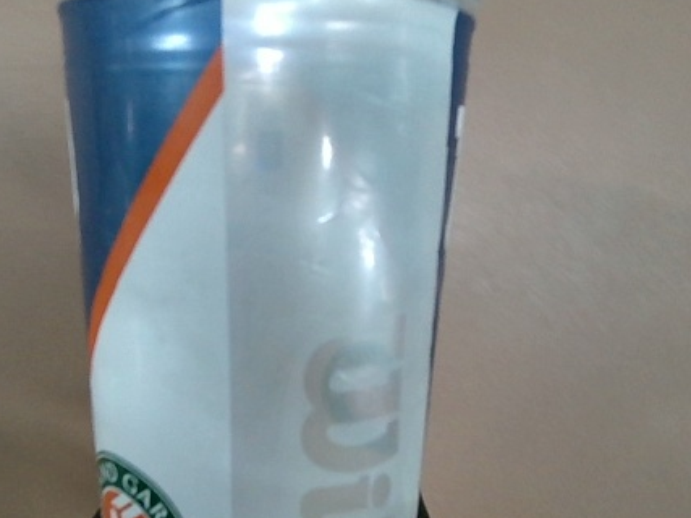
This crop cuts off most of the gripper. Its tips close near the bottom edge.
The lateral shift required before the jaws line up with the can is 0.5cm right.
